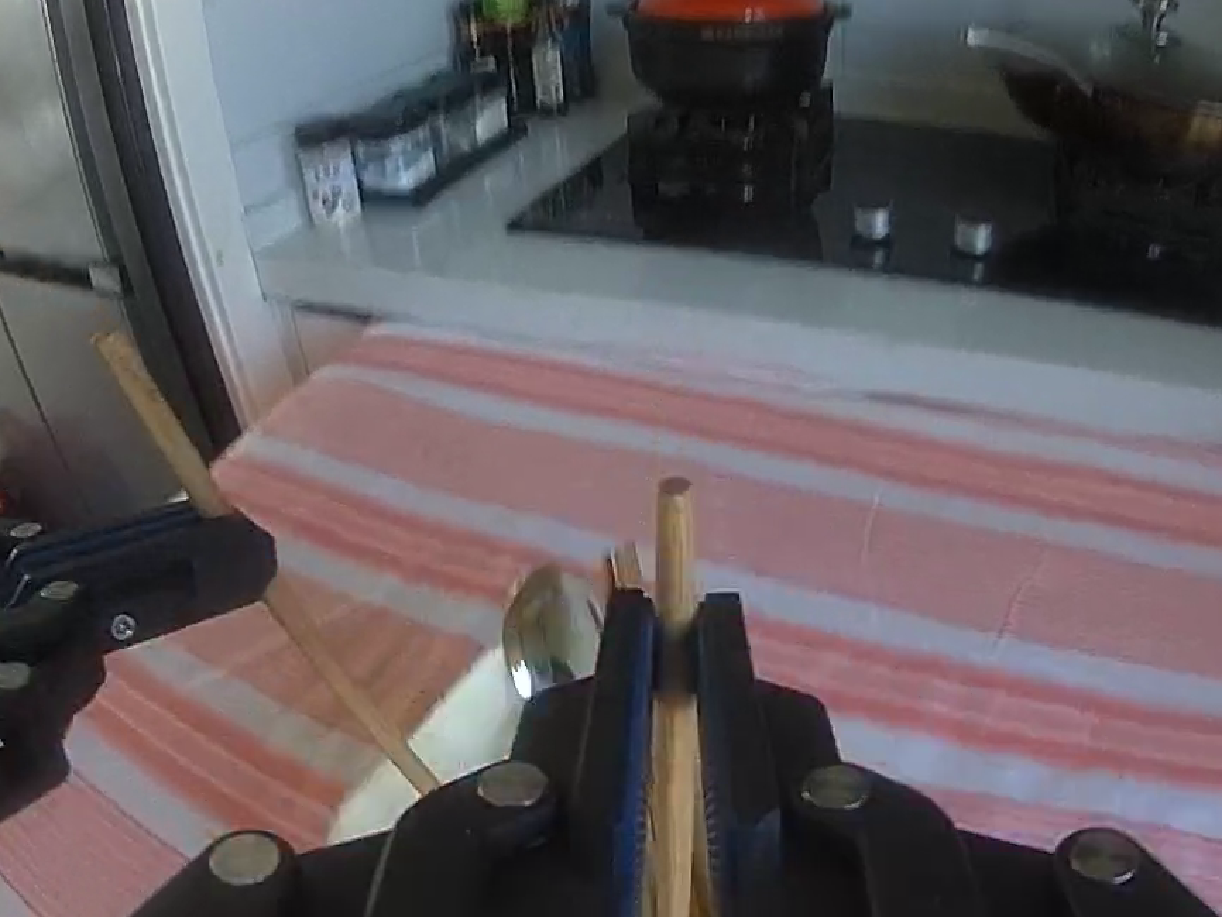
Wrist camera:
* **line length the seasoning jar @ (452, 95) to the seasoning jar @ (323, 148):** 19 cm.
